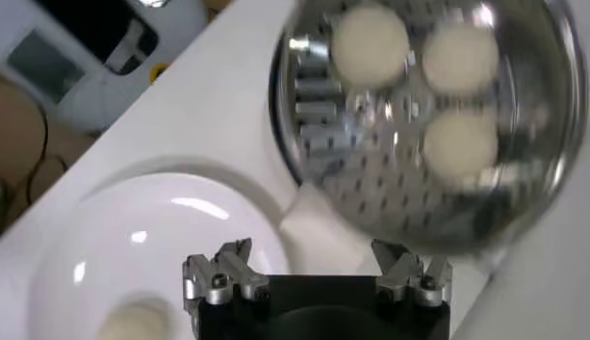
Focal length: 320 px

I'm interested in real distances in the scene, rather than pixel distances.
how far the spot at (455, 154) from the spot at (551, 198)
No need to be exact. 9 cm.
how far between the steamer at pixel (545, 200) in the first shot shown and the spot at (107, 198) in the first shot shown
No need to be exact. 47 cm.
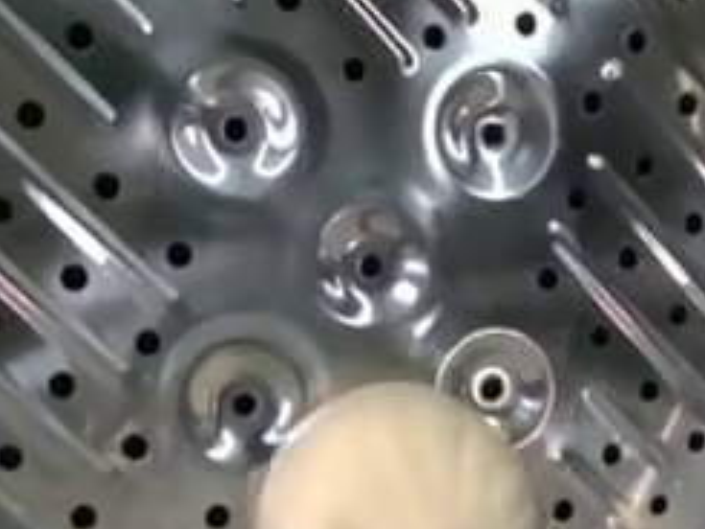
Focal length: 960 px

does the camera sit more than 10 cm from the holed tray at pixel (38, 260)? Yes.
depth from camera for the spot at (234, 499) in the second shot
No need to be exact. 27 cm.
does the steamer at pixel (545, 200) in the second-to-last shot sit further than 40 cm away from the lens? No.
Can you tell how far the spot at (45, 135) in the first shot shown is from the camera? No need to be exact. 105 cm.
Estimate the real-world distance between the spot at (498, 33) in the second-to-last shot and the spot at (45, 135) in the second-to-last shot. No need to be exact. 126 cm.
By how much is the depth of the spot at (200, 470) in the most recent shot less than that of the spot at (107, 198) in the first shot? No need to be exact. 12 cm.
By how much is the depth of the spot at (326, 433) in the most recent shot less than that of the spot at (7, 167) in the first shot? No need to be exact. 78 cm.
